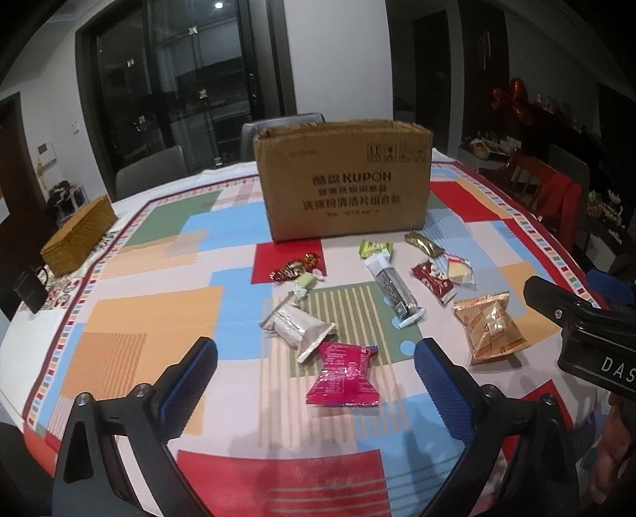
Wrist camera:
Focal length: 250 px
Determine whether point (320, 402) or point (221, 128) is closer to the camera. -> point (320, 402)
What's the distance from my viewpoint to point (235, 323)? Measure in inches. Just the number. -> 10.1
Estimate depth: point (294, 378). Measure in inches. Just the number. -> 8.1
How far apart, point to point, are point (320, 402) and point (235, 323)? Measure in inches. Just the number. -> 5.2
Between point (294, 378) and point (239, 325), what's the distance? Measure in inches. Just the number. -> 3.5
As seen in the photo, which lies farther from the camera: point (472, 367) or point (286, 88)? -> point (286, 88)
